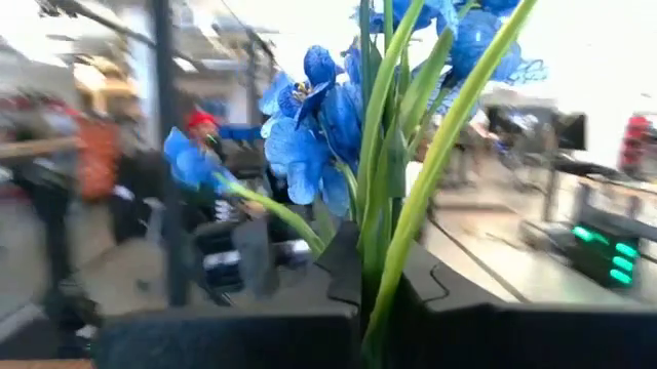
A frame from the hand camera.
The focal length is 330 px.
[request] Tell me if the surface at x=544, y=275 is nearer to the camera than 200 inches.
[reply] Yep
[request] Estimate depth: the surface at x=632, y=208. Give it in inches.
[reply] 121.5 inches
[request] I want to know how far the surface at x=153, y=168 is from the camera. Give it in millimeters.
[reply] 2377 millimeters
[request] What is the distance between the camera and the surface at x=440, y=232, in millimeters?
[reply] 4039 millimeters
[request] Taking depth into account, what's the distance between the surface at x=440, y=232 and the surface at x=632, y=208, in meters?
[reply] 1.805 meters
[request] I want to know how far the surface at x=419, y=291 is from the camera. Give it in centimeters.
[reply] 6.3 centimeters
